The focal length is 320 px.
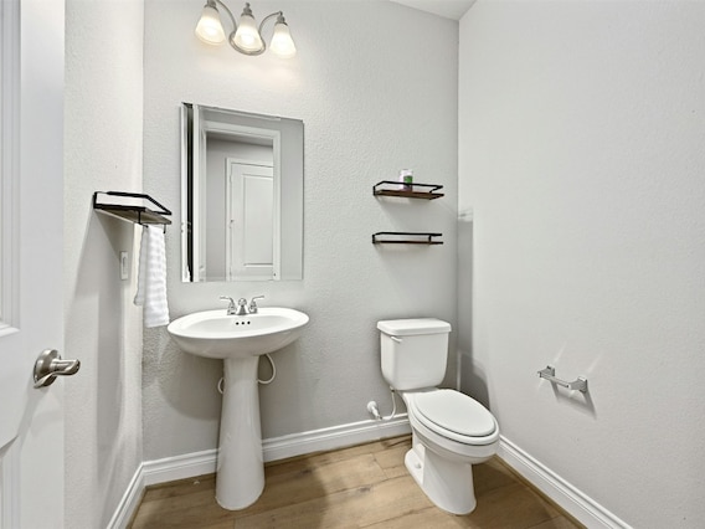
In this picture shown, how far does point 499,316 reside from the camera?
1.75 m

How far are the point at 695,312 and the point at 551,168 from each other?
77cm

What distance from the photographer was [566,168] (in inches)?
53.9

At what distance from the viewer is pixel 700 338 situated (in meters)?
0.96

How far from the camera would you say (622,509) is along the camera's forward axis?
1.16 meters

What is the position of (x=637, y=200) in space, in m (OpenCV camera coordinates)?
(1.03, -0.23, 1.12)

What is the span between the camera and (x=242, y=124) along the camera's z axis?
5.56ft

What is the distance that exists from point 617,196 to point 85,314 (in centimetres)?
191

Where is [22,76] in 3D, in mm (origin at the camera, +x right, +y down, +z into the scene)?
(-535, -306, 528)

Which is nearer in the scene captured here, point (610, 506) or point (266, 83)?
point (610, 506)

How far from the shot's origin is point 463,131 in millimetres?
2033

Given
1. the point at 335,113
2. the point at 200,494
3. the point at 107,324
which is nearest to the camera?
the point at 107,324

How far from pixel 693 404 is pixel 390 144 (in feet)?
5.67

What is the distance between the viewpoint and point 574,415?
133 centimetres

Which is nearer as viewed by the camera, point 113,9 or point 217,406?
point 113,9

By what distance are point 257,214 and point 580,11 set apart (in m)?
1.72

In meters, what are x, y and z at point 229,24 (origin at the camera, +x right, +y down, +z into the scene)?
(-0.63, -1.24, 1.65)

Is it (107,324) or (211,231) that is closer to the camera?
(107,324)

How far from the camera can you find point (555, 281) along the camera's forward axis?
1.43 m

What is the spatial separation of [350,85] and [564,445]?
6.98ft

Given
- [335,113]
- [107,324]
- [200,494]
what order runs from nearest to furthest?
[107,324] → [200,494] → [335,113]

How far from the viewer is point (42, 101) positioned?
1.91 feet

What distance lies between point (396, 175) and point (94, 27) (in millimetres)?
1447
